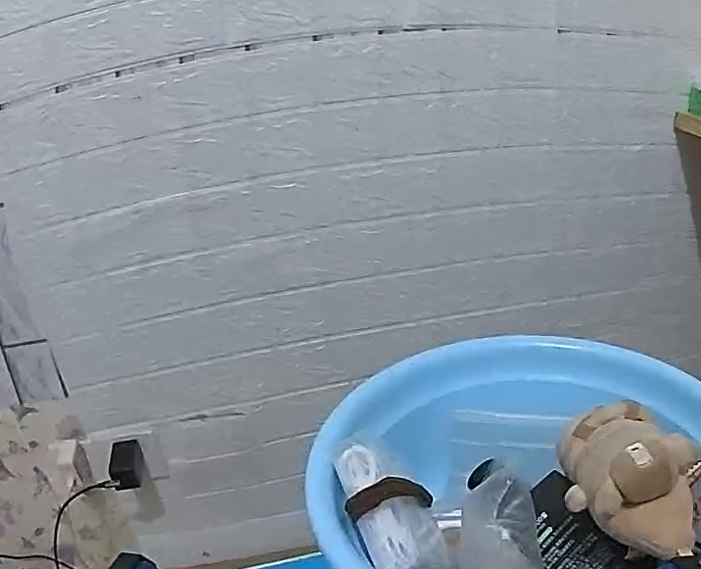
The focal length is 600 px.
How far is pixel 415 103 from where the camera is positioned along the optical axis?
0.69 meters

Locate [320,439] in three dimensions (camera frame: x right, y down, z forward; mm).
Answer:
(-17, 83, 318)

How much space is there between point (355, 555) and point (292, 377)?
580 mm

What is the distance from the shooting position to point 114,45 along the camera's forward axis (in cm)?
60.7

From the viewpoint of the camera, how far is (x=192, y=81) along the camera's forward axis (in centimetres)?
64.2

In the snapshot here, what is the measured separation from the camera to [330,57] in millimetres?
658

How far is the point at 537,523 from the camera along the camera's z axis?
26.7cm

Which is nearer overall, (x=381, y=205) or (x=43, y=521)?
(x=381, y=205)

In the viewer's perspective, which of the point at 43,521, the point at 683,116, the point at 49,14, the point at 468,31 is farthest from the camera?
the point at 43,521

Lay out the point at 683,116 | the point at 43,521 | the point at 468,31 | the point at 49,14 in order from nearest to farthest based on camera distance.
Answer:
the point at 49,14 < the point at 468,31 < the point at 683,116 < the point at 43,521

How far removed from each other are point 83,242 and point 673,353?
3.031ft

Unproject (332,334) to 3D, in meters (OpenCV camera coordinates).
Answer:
(-0.024, 0.066, 0.801)

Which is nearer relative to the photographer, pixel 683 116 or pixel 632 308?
pixel 683 116

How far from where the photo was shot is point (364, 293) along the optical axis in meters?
0.78

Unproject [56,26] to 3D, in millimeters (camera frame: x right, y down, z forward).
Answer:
(-334, -304, 582)

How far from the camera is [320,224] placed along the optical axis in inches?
29.04

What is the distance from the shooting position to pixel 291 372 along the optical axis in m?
0.81

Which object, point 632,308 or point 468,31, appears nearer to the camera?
point 468,31

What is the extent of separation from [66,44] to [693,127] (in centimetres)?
79.3

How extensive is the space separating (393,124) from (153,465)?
58.4 cm

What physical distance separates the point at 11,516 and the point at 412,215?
788mm

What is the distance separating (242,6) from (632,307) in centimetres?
70.3

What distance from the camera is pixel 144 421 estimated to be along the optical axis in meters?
0.80
